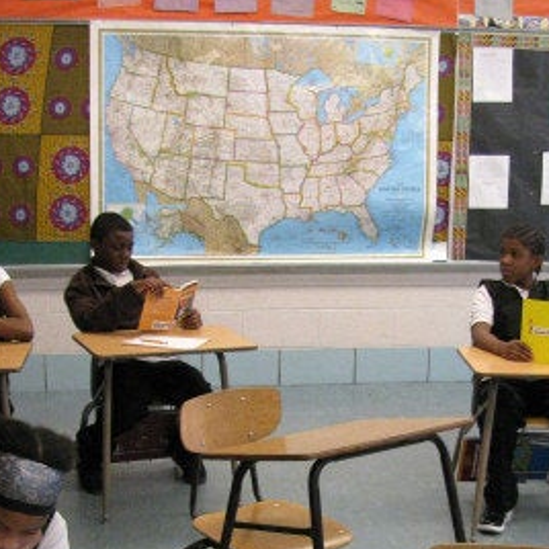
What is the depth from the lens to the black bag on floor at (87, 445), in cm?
446.5
